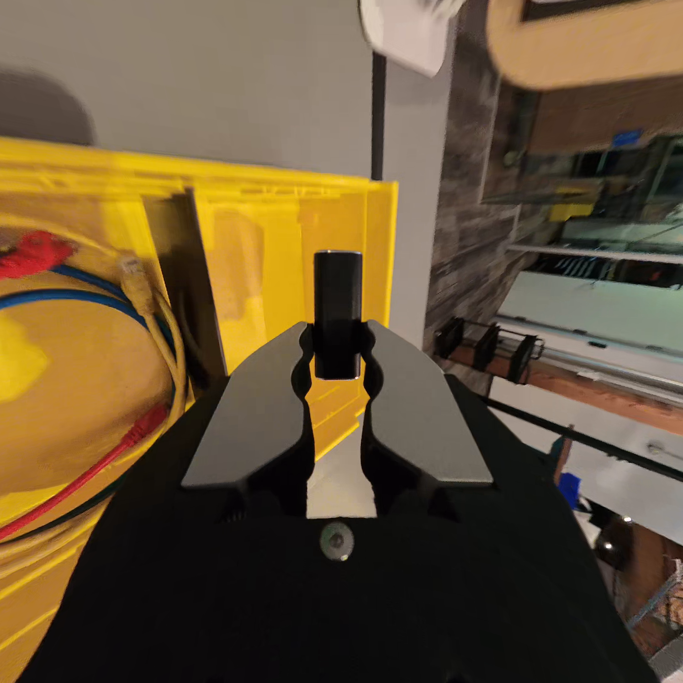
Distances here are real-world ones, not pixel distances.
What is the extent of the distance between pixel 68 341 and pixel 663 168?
591.3 centimetres

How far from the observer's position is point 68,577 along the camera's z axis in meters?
0.160

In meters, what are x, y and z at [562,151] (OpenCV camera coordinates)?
(1.683, -1.447, 2.185)

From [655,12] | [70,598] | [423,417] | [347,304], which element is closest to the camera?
[70,598]

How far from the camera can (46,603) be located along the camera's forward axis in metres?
0.150

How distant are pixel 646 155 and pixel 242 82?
549.5 centimetres

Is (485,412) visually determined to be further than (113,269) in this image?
No

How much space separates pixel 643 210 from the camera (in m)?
3.939

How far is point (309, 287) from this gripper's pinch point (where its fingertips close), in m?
0.167

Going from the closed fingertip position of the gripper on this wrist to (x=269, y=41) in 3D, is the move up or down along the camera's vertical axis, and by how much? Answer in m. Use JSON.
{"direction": "up", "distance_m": 0.218}

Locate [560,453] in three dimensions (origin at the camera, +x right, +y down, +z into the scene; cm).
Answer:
(142.1, 72.7, 186.3)

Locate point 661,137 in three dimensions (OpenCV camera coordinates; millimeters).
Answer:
(3962, -2530, 3548)

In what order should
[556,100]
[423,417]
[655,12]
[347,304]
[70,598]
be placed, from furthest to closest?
[556,100] → [655,12] → [347,304] → [423,417] → [70,598]

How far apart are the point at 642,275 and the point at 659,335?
1663mm

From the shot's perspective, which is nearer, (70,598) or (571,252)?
(70,598)

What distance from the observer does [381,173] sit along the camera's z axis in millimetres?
348

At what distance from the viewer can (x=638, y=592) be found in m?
4.850

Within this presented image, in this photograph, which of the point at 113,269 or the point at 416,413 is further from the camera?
the point at 113,269

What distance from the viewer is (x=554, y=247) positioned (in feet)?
10.906

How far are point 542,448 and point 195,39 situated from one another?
19.487ft

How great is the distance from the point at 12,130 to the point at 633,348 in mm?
4350

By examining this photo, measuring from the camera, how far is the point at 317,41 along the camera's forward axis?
24.2 centimetres

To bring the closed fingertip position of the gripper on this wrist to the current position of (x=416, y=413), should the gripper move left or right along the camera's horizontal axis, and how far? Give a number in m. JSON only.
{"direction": "right", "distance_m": 0.022}

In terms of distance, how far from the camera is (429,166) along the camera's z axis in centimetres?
42.1

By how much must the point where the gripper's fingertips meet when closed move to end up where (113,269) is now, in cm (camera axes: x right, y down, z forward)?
(-14.4, -3.9, 3.8)

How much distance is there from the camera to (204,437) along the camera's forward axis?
0.242 feet

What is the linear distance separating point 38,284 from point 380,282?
222 mm
